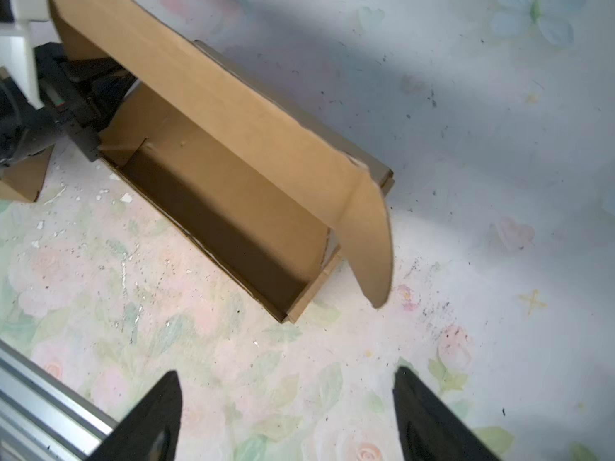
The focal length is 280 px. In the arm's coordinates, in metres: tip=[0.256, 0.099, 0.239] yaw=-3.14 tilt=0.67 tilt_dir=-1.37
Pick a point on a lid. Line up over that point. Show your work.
Lid: at (243, 105)
Spot straight below the gripper: (310, 311)
Gap right in the image: about -0.020 m
Gap up in the image: about 0.108 m
Image right, in the arm's axes = (cos(yaw), sin(yaw)) = (cos(-3.14), sin(-3.14)) = (-1.000, -0.002)
Image up, in the arm's axes = (-sin(yaw), cos(yaw)) = (0.002, -1.000)
Move = gap right * image right + gap up * image up = -0.020 * (-1.000, -0.002) + 0.108 * (0.002, -1.000) = (0.020, -0.108) m
New position = tip + move = (0.256, 0.099) + (0.020, -0.108) = (0.276, -0.009) m
Length of the move = sqrt(0.020^2 + (-0.108)^2) = 0.110 m
Lined up already (within 0.02 m)? 0.110 >= 0.02, so no
